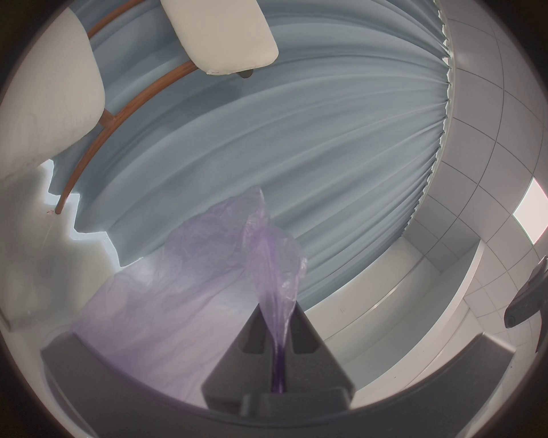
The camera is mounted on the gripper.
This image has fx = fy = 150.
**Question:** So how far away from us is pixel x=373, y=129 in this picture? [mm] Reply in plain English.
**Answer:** The estimated depth of pixel x=373, y=129 from the camera is 545 mm.

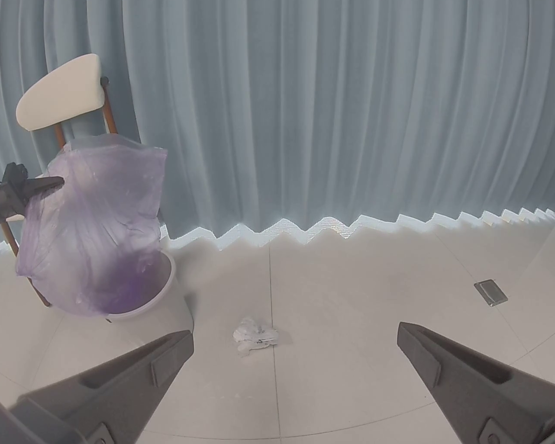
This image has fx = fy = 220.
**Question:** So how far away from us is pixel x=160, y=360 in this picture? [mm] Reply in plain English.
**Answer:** The estimated depth of pixel x=160, y=360 from the camera is 72 mm.

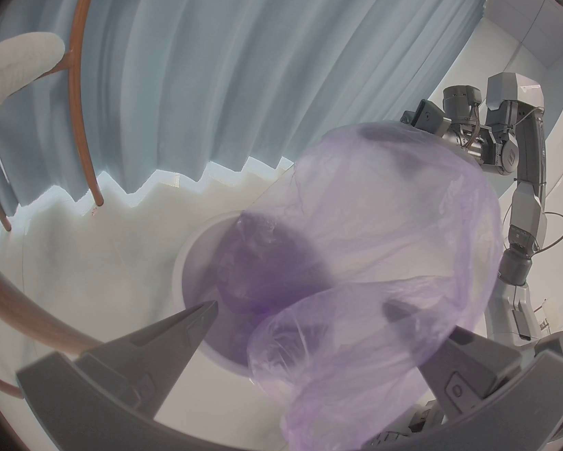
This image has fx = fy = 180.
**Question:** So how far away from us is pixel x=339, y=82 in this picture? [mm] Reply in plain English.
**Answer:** The estimated depth of pixel x=339, y=82 from the camera is 608 mm.

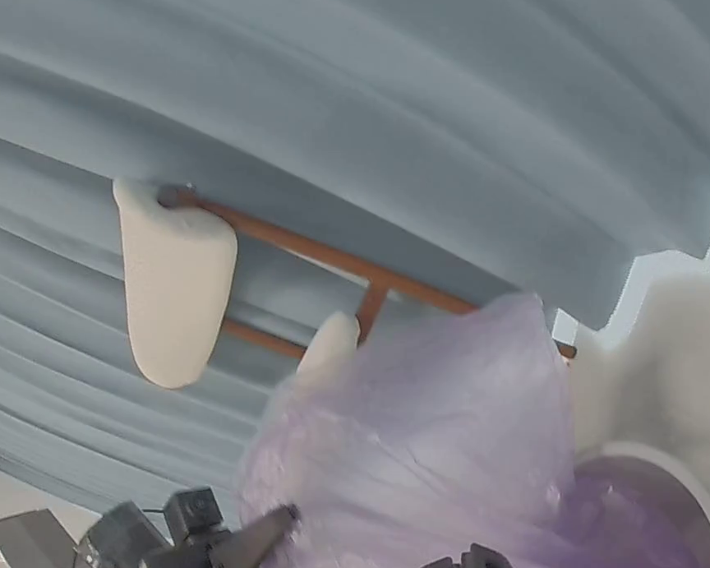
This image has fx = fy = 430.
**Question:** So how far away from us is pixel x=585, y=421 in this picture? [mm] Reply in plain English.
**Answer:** The estimated depth of pixel x=585, y=421 from the camera is 600 mm.

